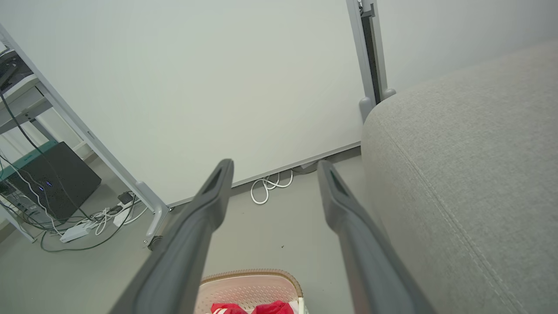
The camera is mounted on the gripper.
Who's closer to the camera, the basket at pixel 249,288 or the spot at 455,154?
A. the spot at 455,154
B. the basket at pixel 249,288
A
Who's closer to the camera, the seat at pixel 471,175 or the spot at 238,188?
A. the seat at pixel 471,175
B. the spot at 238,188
A
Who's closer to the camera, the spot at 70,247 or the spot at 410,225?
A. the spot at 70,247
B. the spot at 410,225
B
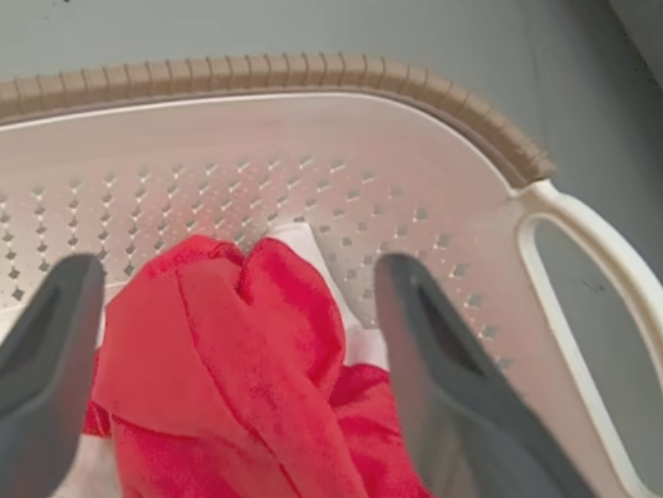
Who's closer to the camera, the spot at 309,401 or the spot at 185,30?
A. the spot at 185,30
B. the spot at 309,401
B
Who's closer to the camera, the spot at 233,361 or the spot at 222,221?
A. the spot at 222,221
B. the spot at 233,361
B
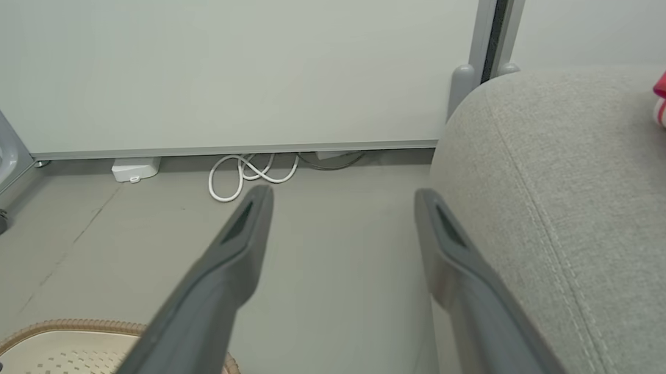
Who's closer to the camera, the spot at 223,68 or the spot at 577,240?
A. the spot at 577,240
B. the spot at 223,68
A
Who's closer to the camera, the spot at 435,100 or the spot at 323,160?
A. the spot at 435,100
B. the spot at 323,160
A
